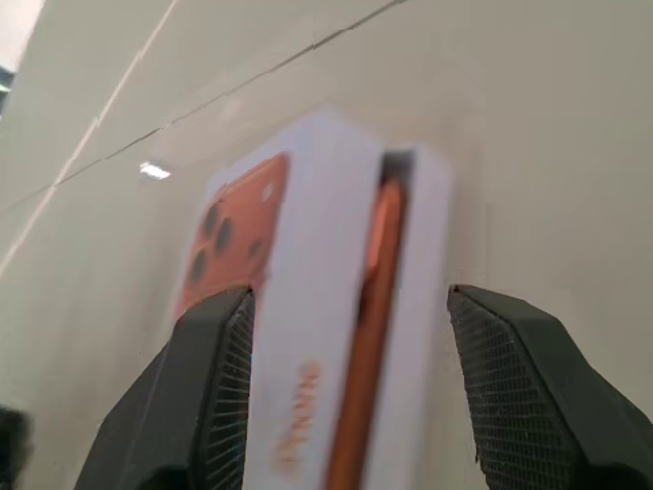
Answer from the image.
The distance between the lens and the spot at 246,373 is 3 inches.
In this image, the depth of the spot at 391,215 is roughly 6 inches.
The z-distance from the camera to the spot at 313,266 is 6 inches.
Of the two, the spot at 309,388 and the spot at 634,427, the farther is the spot at 309,388.
Measured from the camera, the spot at 462,168 is 7 inches away.
In the real scene, the spot at 313,266 and the spot at 634,427 are separated by 4 inches, point to point.
Measured point to point, the spot at 614,413 and the spot at 246,373 are 2 inches apart.
